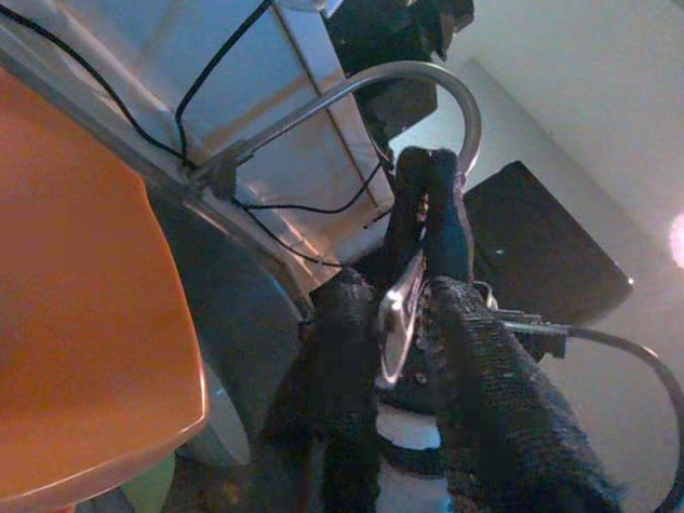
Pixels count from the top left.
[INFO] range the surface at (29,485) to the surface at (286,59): 48 cm
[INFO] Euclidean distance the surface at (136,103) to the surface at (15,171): 28 cm
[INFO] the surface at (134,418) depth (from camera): 18 cm
